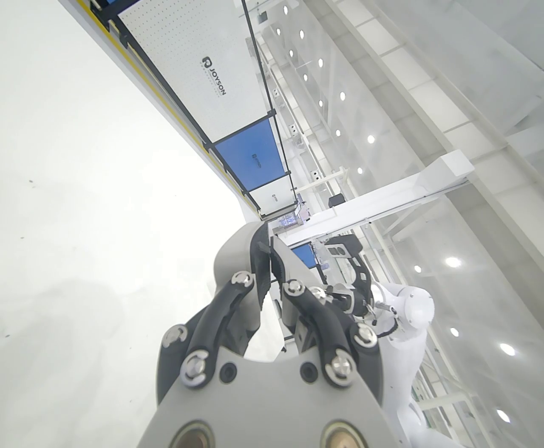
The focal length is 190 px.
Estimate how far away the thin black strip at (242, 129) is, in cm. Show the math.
Real size ≈ 70.5 cm
Edges: (215, 145), (275, 111)
Apparent size = √((275 - 215)² + (145 - 111)²) = 69 px
Depth = focal length · real size / apparent size = 190 · 70.5 / 69 = 194.1 cm
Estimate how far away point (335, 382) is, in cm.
5.3
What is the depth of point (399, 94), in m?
3.110
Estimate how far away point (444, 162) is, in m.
2.452
